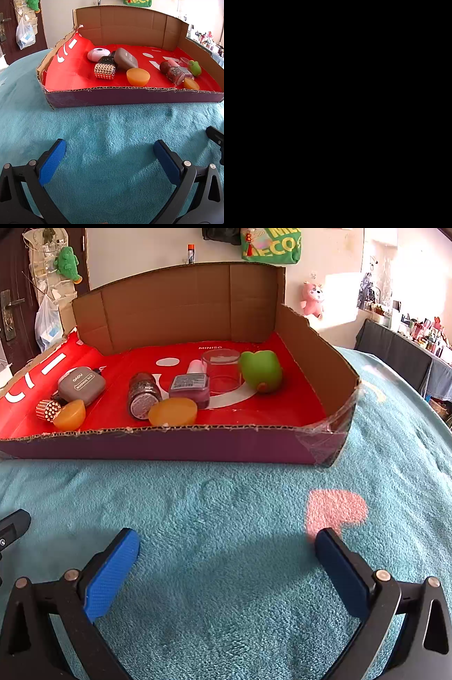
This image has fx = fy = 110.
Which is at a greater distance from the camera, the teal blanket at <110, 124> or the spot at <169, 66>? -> spot at <169, 66>
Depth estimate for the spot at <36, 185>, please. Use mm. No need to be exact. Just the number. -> 41
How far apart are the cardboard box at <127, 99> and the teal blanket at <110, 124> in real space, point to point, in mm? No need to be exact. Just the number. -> 36
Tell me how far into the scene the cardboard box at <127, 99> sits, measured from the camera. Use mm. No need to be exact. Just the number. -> 127
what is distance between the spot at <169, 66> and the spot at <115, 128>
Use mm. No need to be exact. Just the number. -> 163
